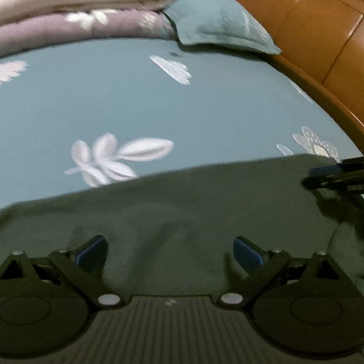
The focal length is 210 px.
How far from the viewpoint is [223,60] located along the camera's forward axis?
1.715 ft

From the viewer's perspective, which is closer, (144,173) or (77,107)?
(144,173)

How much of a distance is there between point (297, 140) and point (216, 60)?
1.043 feet

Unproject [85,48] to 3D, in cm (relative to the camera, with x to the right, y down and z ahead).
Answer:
(-22.9, -32.8, 39.2)

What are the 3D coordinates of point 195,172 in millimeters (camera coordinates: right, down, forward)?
(15, -10, 222)

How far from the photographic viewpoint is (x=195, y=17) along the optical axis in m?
0.473

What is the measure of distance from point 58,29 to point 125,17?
19.2 centimetres

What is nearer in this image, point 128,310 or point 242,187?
point 128,310

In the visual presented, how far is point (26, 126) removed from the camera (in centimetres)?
20.7

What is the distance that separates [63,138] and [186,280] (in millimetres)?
201

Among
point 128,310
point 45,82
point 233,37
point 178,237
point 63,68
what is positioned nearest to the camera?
point 128,310

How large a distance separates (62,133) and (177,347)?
0.811 feet

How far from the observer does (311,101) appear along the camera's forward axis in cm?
56.7

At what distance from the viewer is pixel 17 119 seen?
0.210 m

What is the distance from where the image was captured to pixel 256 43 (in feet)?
1.931

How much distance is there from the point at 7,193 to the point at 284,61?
87.4cm

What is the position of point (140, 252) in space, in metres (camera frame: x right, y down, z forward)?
(-0.033, 0.056, 0.158)

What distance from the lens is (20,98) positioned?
0.770ft

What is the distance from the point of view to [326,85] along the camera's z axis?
0.540 m

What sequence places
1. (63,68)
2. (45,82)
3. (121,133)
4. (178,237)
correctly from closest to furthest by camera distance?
(178,237) < (121,133) < (45,82) < (63,68)

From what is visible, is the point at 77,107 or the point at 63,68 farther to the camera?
the point at 63,68

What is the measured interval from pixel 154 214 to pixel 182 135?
12.5 cm

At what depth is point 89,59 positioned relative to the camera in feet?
1.150
